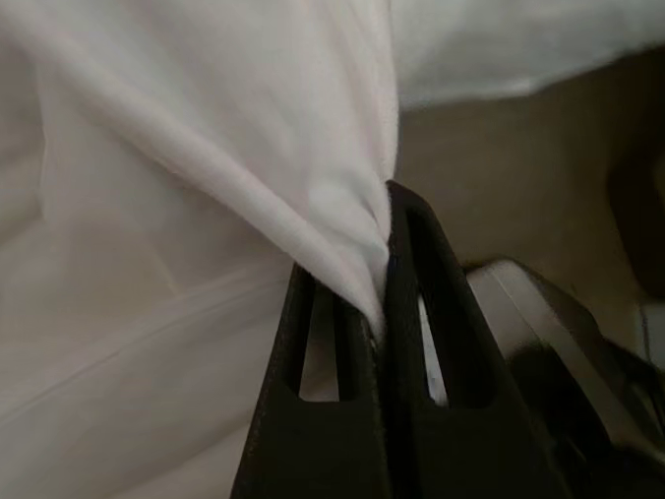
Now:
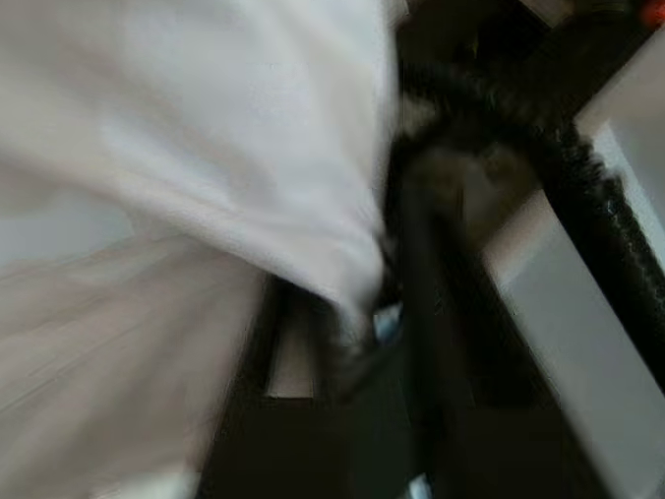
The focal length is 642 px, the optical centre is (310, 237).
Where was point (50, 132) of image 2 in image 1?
out of view
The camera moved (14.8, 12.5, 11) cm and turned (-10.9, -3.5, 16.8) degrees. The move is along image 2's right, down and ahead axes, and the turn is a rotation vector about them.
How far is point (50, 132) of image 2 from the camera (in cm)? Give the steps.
In image 1: out of view, so can't triangulate
Estimated depth ≈ 16.4 cm
